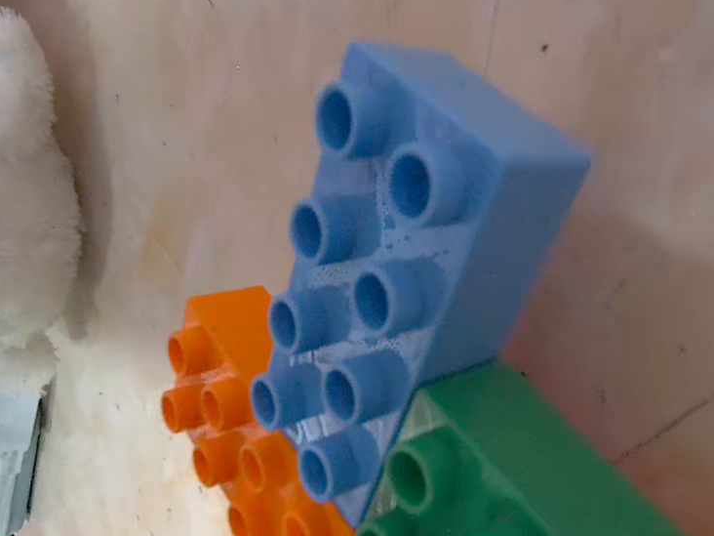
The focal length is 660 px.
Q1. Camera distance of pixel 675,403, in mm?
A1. 100 mm

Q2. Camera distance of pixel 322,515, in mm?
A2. 115 mm

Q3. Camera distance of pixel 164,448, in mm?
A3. 271 mm

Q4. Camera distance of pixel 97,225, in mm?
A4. 294 mm

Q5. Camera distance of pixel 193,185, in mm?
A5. 221 mm

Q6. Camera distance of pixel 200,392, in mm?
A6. 140 mm

